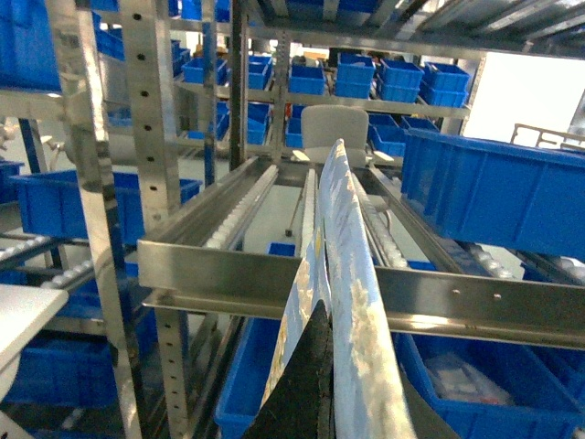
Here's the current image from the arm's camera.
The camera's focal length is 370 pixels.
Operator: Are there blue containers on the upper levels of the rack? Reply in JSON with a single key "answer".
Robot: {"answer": "yes"}
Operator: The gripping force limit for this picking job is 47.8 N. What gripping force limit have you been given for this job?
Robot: 47.8 N
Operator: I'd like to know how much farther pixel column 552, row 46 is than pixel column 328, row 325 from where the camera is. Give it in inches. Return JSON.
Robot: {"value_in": 40.8}
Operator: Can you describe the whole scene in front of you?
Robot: You are facing a metal rack with roller tracks on several levels, in what looks like a storage or picking area. Blue plastic containers sit on the upper and lower levels and off to the sides. A long pale-blue and whitish object, blurred by being close, reaches up through the middle of the view.
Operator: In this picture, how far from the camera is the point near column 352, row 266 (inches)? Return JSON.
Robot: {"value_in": 3.2}
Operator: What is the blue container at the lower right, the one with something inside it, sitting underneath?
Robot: It is under the metal frame of the roller rack.
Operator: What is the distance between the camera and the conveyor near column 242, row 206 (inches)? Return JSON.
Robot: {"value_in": 35.0}
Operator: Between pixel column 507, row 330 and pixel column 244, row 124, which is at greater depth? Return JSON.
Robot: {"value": "pixel column 244, row 124"}
